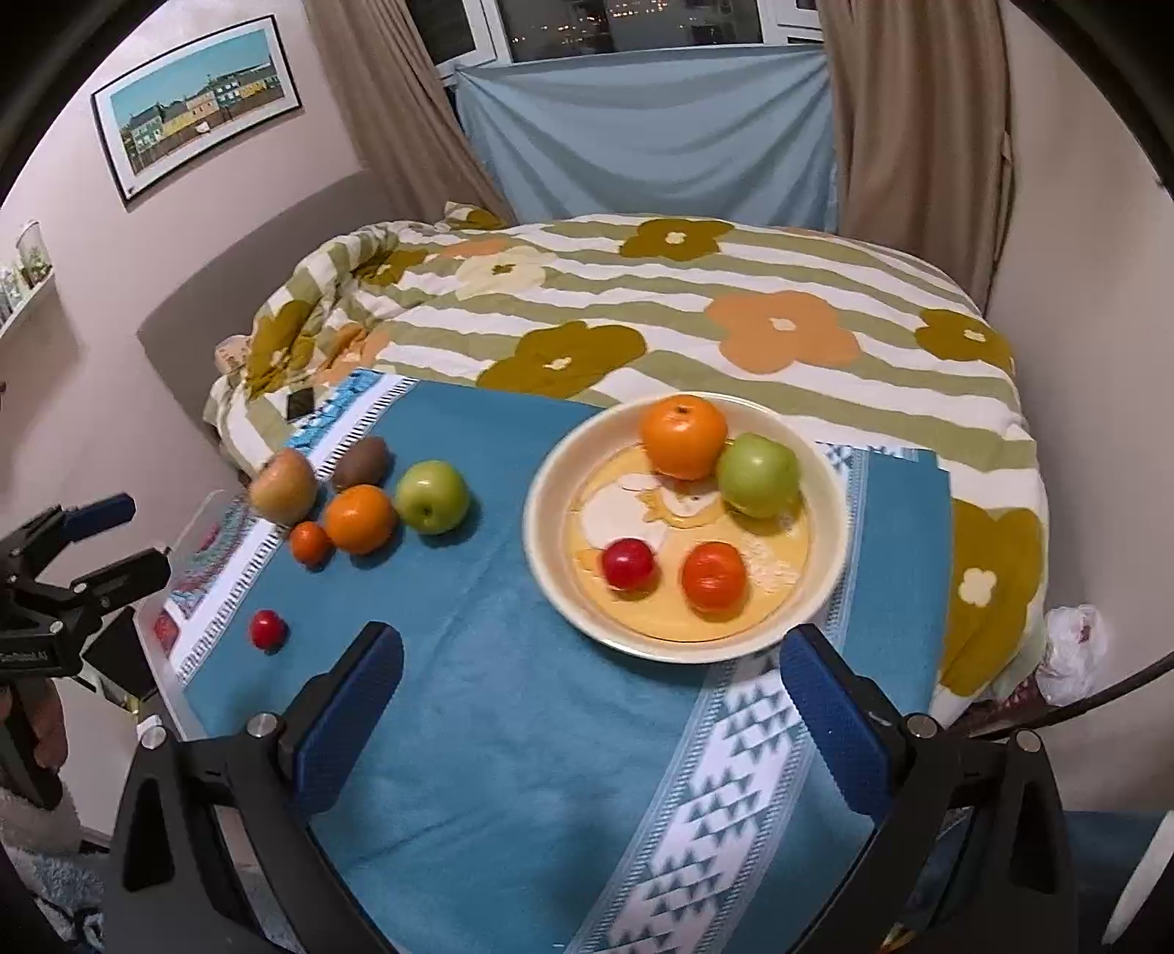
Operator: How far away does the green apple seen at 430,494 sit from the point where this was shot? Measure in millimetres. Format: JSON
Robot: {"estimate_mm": 300}
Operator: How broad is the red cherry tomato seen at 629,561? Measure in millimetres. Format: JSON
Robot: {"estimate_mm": 31}
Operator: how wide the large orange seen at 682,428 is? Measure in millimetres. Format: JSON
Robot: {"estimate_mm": 56}
